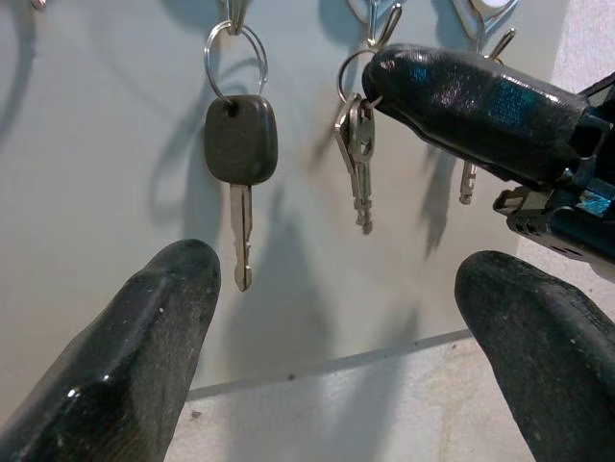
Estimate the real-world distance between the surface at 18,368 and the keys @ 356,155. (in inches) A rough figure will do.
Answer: 6
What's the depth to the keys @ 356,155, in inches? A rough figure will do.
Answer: 6
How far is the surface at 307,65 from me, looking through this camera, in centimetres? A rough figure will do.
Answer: 16
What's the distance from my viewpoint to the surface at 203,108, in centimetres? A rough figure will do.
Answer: 15
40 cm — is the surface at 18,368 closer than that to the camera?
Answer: Yes.
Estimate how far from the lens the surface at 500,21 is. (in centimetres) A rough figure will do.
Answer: 19
